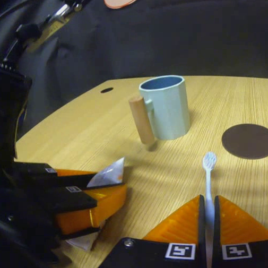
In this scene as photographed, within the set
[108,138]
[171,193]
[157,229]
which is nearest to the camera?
[157,229]

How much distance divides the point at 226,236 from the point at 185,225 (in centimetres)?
2.9

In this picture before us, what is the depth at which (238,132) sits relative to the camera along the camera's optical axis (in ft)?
0.797

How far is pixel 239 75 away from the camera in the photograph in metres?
0.445

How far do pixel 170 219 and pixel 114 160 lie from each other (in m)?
0.198

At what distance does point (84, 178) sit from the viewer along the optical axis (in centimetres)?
21.7

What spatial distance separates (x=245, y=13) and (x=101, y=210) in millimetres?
586

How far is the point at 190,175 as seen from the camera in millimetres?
216

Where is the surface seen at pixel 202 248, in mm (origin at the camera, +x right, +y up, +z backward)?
(28, -73, -69)

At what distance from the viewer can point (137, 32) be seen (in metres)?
0.576

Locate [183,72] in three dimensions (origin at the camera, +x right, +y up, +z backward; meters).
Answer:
(0.169, 0.260, -0.580)

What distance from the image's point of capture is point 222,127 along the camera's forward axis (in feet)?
0.889

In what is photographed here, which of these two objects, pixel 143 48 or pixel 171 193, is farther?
pixel 143 48

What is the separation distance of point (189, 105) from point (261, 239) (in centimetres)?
35.6

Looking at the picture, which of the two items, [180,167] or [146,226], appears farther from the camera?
[180,167]

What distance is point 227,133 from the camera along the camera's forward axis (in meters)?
0.250

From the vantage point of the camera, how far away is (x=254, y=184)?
0.527ft
